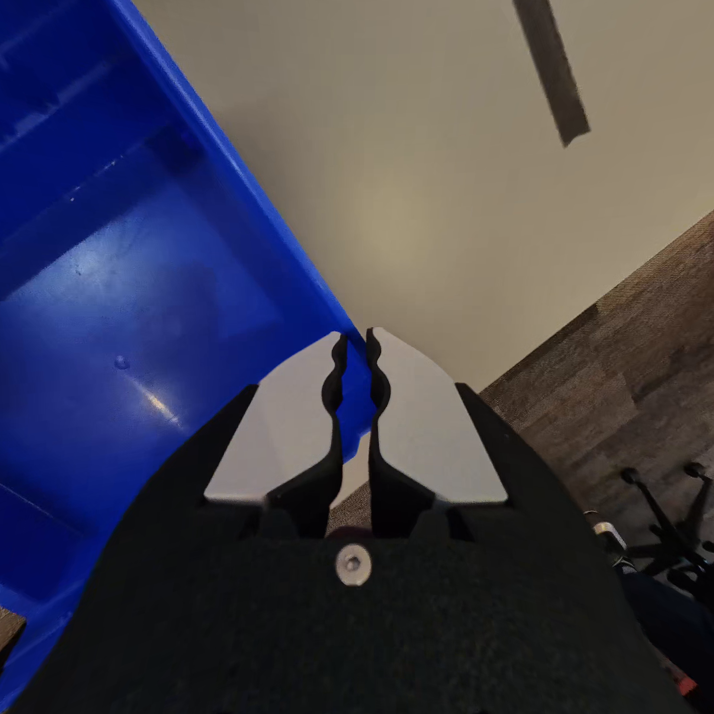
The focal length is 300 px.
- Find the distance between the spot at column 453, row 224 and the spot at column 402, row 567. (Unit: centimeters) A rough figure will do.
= 24
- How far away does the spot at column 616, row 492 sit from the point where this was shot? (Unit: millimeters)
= 1443
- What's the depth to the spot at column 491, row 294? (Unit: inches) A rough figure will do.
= 10
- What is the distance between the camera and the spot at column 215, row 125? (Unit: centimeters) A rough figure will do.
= 10
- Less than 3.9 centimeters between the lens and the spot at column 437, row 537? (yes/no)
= no
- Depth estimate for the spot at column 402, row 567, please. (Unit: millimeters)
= 49
